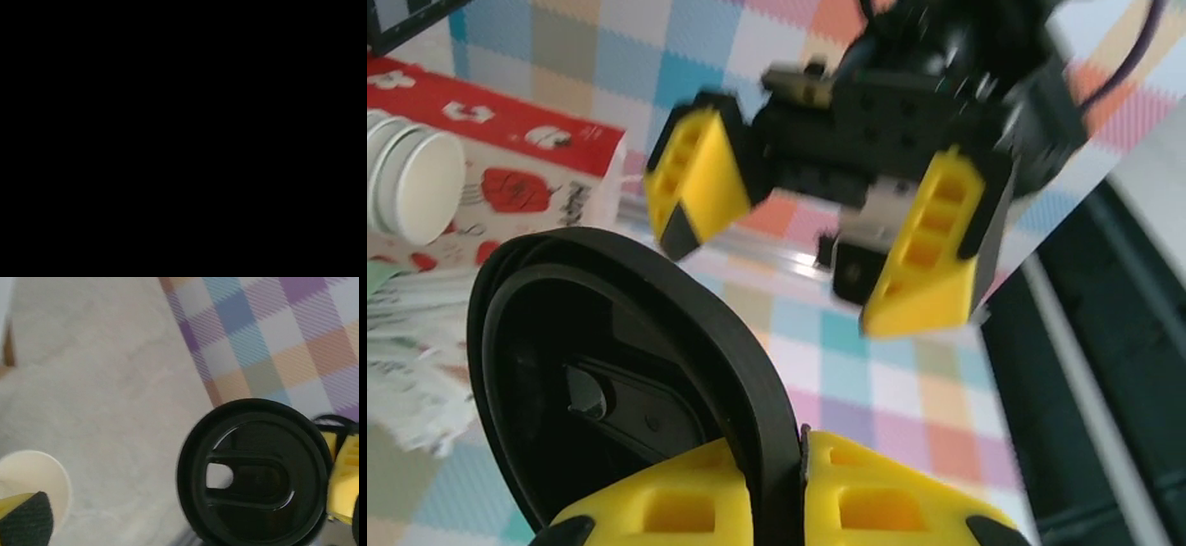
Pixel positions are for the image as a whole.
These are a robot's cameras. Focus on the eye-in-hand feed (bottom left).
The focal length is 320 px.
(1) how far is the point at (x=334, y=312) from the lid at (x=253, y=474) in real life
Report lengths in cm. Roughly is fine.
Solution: 62 centimetres
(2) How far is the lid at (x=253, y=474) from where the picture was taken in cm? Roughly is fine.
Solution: 18 centimetres
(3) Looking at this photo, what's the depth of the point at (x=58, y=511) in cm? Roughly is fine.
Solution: 35 centimetres
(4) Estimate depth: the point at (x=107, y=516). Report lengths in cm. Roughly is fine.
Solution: 51 centimetres
